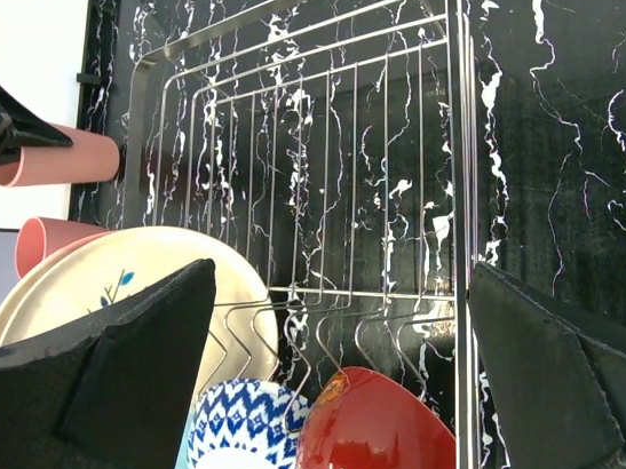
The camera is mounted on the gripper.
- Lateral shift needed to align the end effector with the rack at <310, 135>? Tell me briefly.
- 2.8 centimetres to the left, approximately.
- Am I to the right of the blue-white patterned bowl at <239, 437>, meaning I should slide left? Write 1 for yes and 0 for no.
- 1
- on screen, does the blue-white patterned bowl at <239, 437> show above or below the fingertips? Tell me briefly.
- In the picture, the blue-white patterned bowl at <239, 437> is below the fingertips.
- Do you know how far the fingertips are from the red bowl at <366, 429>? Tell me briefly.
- Distance is 14.9 centimetres.
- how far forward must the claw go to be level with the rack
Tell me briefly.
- About 25.5 centimetres, forward only.
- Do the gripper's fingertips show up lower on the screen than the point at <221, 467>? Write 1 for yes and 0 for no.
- 0.
